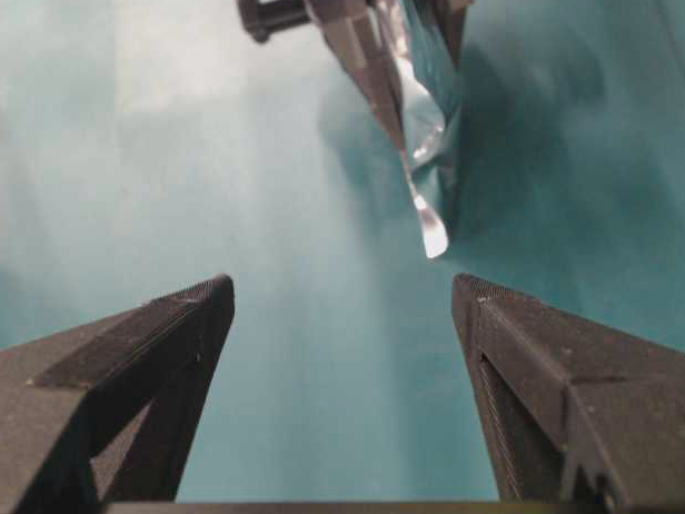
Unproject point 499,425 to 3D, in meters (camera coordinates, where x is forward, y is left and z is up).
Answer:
(0.123, -0.027, -0.029)

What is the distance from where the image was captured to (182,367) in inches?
4.98

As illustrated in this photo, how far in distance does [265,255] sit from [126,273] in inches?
3.49

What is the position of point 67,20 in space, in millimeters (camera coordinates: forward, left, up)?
(512, 194, 167)

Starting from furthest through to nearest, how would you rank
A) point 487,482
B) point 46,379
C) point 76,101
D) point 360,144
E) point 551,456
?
point 76,101
point 360,144
point 487,482
point 551,456
point 46,379

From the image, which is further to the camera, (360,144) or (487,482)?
(360,144)

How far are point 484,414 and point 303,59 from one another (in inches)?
14.33

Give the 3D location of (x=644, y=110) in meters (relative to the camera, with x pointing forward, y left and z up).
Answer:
(0.393, -0.164, 0.079)

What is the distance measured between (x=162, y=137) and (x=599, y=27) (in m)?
0.272

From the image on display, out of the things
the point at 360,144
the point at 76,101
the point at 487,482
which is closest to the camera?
the point at 487,482

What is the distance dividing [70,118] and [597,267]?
1.137 feet

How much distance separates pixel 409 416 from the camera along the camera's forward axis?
37.3 centimetres

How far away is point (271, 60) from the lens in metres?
0.460

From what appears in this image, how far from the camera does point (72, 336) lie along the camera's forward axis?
0.110 m

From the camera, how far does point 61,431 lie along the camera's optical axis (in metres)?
0.083

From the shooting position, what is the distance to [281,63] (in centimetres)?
45.8

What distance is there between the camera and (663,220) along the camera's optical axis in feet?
1.224

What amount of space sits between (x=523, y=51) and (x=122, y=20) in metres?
0.271

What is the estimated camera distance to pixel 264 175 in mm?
436

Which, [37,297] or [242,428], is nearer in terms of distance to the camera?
[242,428]

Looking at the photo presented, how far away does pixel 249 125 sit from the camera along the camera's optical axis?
1.474 ft

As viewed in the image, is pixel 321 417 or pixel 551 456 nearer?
pixel 551 456

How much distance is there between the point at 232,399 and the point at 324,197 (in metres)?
0.126
